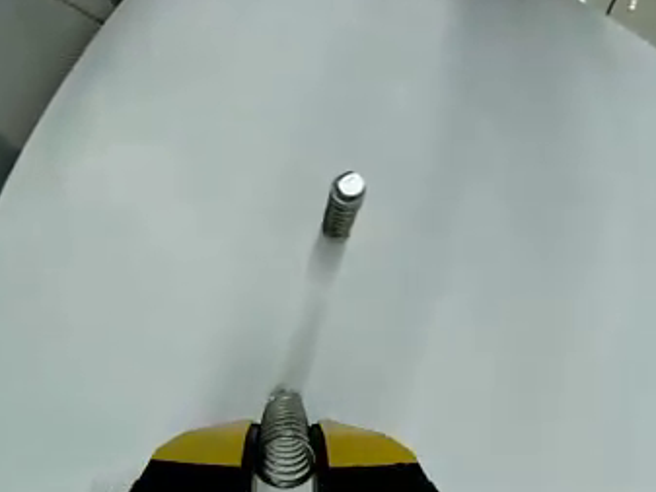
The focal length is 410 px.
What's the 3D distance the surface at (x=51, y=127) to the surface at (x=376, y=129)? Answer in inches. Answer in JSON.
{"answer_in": 8.9}
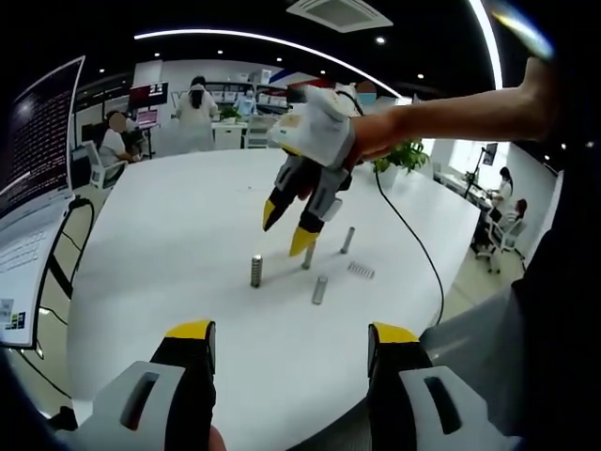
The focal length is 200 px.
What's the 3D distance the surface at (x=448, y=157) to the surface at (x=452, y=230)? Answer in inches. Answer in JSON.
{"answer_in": 198.4}
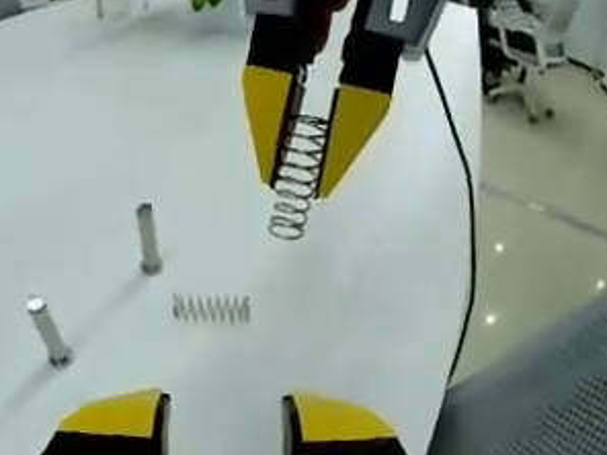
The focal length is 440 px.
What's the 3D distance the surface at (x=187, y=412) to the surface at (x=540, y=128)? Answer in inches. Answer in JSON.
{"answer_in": 129.7}
